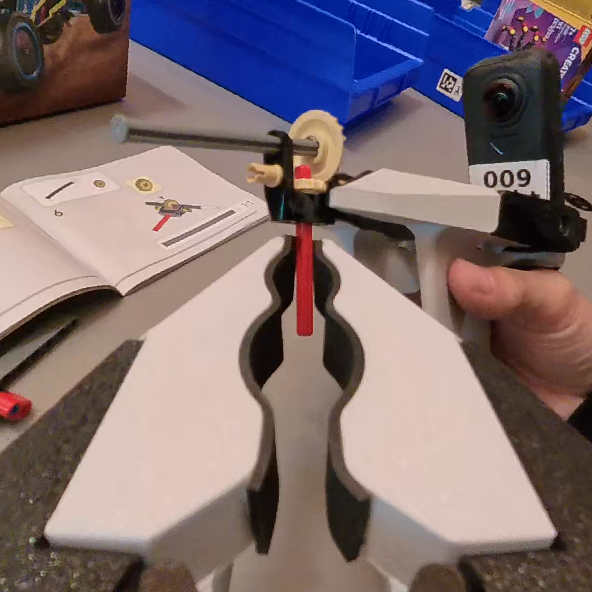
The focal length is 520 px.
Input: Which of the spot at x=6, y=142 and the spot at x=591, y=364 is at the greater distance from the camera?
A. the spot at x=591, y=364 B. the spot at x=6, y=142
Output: B. the spot at x=6, y=142
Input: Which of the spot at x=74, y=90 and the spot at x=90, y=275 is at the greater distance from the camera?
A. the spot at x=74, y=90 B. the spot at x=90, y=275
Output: A. the spot at x=74, y=90
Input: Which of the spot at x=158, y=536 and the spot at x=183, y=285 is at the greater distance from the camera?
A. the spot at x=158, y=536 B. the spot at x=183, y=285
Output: B. the spot at x=183, y=285
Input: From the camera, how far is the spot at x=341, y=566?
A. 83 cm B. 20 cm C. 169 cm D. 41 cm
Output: B. 20 cm
